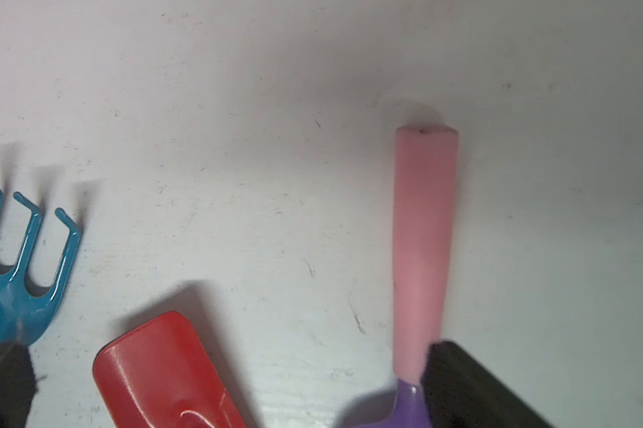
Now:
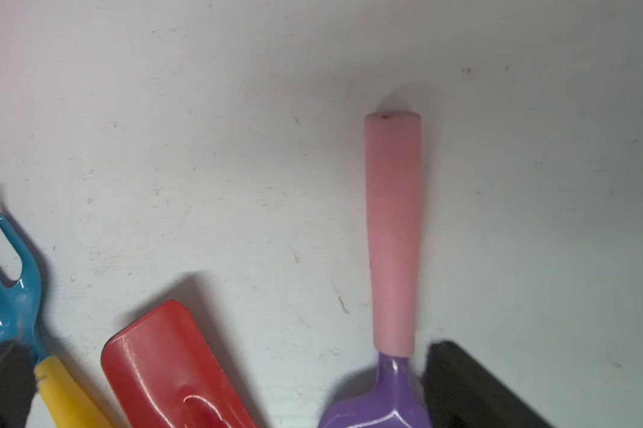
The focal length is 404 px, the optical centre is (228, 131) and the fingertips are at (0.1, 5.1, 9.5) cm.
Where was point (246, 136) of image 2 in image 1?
[262, 137]
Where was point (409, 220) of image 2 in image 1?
[439, 242]
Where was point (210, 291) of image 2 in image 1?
[214, 301]
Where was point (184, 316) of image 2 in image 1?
[184, 328]
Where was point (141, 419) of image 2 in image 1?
out of view
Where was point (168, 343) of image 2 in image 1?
[166, 355]
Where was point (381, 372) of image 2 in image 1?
[399, 399]
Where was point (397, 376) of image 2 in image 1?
[414, 402]
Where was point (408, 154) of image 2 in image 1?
[442, 172]
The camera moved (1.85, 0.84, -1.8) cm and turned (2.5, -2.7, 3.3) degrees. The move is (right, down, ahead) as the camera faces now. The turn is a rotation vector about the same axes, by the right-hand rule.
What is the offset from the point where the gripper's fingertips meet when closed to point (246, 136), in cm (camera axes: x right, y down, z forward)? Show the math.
In image 1: (262, 137)
Lens distortion: small
Corrected for the turn = (262, 137) rotated by (-2.5, 2.7, -3.3) degrees = (282, 152)
Shift in x = 282 - 246 = 36 px
Pixels from centre = 282 - 228 = 54 px
Depth = (focal length * move right - pixels from centre * move ahead) / shift = (404 * 1.85 - 54 * (-1.8)) / 36 = (747.4 - (-97.2)) / 36 = 844.6 / 36 = 23.5 cm
Right of the camera = (x - centre x) * depth / focal length = (246 - 228) * 23.5 / 404 = 1.0 cm
Down from the camera = (y - centre y) * depth / focal length = (136 - 131) * 23.5 / 404 = 0.3 cm
From the fingertips = (right, down, depth) - fingertips = (1.0, 0.3, 23.5) - (0.1, 5.1, 9.5) = (0.9, -4.8, 14.0) cm
Would closing now pinch that exact spot? no
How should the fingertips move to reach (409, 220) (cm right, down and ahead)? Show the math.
In image 1: (439, 242)
Lens distortion: small
Corrected for the turn = (439, 242) rotated by (-2.5, 2.7, -3.3) degrees = (474, 251)
Shift in x = 474 - 409 = 65 px
Pixels from centre = 474 - 228 = 246 px
Depth = (focal length * move right - pixels from centre * move ahead) / shift = (404 * 1.85 - 246 * (-1.8)) / 65 = (747.4 - (-442.8)) / 65 = 1190.2 / 65 = 18.3 cm
Right of the camera ≈ 8.2 cm
Down from the camera ≈ 3.8 cm
From the fingertips = (right, down, depth) - fingertips = (8.2, 3.8, 18.3) - (0.1, 5.1, 9.5) = (8.1, -1.3, 8.8) cm
Would closing now pinch that exact spot? no
